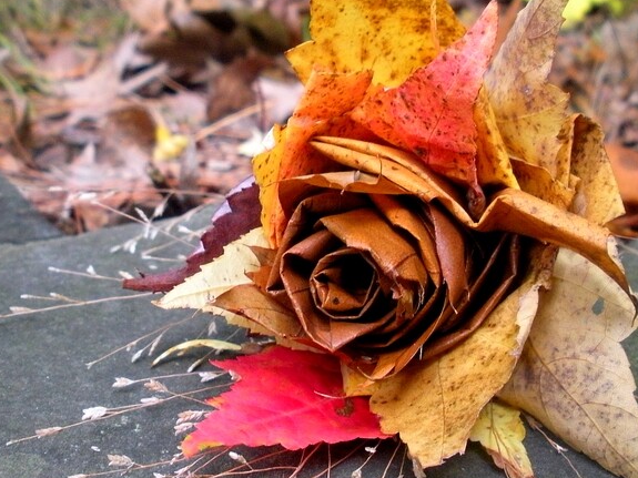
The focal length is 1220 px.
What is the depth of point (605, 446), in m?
0.26
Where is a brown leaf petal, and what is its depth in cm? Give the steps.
Position in the image: (496, 212)
Opposite edges: (314, 141), (618, 258)
Size in the image = sqrt((618 - 314)**2 + (258 - 141)**2) = 326 px
True size ~ 6.7 cm
Distance = focal length * true size / size in the image = 1220 * 6.7 / 326 = 25.1 cm
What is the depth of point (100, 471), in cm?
26.4
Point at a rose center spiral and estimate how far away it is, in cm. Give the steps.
Position in the image: (344, 284)
Opposite edges: (342, 318), (346, 248)
Size in the image = sqrt((346 - 342)**2 + (318 - 248)**2) = 70 px
True size ~ 1.5 cm
Distance = focal length * true size / size in the image = 1220 * 1.5 / 70 = 26.1 cm
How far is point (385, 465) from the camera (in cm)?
26.4
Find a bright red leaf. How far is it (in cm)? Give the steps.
Position in the image: (283, 405)
Opposite edges: (196, 425), (365, 398)
Size in the image = sqrt((365 - 196)**2 + (425 - 398)**2) = 171 px
True size ~ 3.6 cm
Distance = focal length * true size / size in the image = 1220 * 3.6 / 171 = 25.7 cm
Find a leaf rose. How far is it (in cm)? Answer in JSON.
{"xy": [427, 240], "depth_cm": 25.4}
